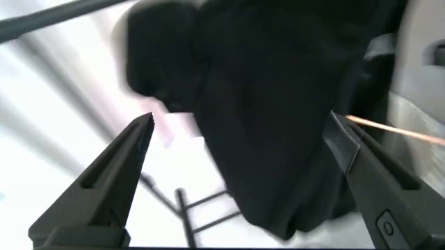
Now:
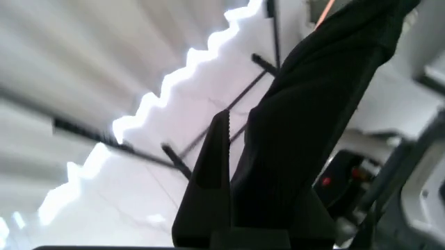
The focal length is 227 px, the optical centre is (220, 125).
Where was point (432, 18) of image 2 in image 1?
out of view
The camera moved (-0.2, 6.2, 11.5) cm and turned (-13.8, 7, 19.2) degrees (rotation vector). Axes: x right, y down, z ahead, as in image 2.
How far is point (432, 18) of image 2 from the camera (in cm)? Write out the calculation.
In image 1: out of view, so can't triangulate
Depth: about 114.3 cm
